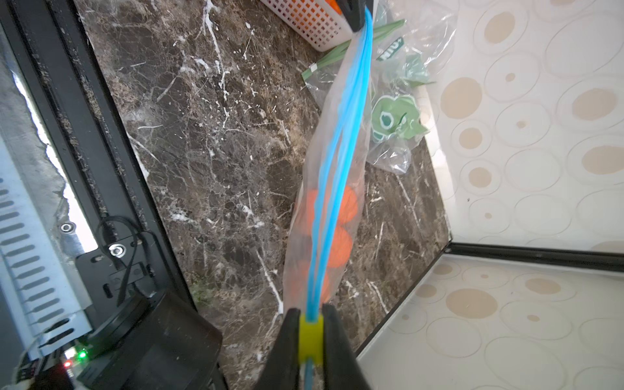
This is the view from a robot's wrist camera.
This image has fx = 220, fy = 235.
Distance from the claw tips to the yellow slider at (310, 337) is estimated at 1.5 centimetres.
